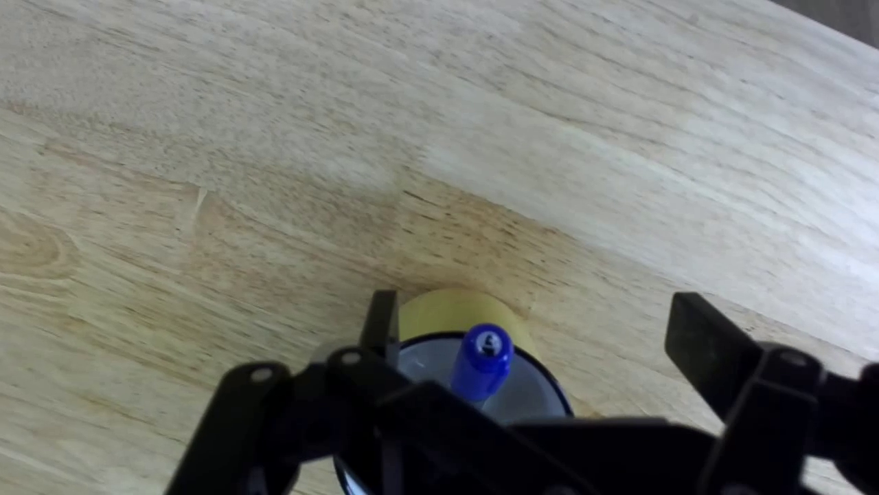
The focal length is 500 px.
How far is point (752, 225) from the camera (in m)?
0.26
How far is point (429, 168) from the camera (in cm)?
26.0
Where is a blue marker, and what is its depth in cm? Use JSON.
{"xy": [483, 359], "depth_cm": 16.3}
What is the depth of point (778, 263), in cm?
26.5
